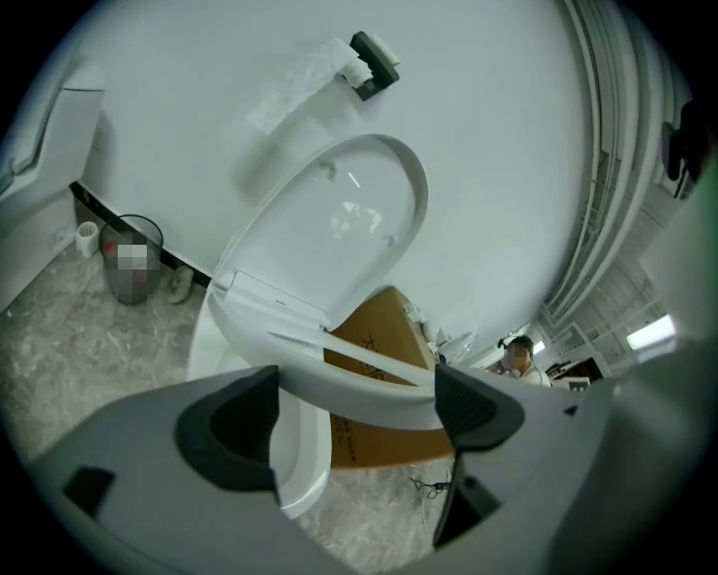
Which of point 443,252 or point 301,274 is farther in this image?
point 443,252

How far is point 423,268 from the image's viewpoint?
0.894 meters

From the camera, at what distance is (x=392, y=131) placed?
0.427 m

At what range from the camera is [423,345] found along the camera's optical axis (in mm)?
753

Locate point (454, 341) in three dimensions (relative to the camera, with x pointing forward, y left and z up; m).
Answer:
(1.212, -0.764, -0.438)

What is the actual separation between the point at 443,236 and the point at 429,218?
14.7 centimetres

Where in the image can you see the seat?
(338, 376)

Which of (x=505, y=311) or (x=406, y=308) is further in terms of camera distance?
(x=505, y=311)

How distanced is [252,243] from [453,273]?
3.440ft

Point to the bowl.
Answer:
(298,472)

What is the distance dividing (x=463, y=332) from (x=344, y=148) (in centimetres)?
214.8

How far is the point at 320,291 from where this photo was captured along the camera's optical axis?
0.506m

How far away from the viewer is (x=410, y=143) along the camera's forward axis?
1.507 feet

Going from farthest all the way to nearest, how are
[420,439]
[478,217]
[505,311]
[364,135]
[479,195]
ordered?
[505,311], [478,217], [479,195], [420,439], [364,135]

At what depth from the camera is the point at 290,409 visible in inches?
16.44

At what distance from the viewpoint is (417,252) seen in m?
0.805

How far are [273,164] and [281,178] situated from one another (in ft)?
0.164

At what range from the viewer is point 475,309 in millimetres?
1428

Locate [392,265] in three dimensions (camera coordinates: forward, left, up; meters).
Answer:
(0.501, -0.100, 0.064)
